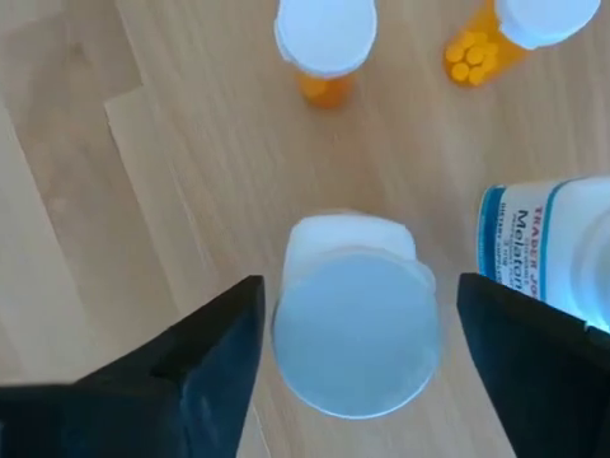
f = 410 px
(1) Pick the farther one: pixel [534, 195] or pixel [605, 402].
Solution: Pixel [534, 195]
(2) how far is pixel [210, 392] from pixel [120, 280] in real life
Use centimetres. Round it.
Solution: 17 centimetres
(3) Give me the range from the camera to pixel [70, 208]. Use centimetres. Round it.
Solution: 21 centimetres
